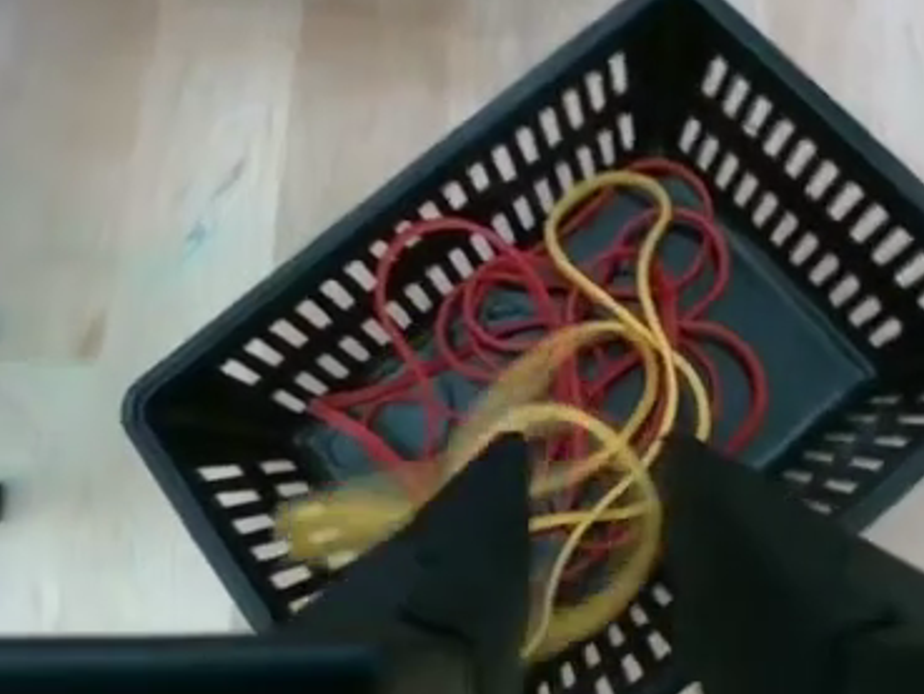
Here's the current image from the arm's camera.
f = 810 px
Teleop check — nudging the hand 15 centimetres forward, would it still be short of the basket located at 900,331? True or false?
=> false
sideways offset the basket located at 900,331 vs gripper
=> About 8.5 centimetres right, I think.
